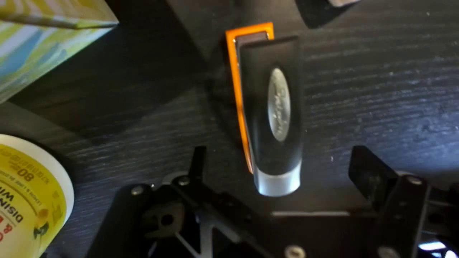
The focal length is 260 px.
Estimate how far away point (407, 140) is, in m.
0.248
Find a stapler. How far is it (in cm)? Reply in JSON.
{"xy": [270, 108], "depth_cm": 16.1}
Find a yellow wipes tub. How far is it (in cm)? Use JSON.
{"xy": [29, 200], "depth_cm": 17.8}
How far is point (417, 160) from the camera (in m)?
0.258
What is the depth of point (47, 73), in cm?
19.9
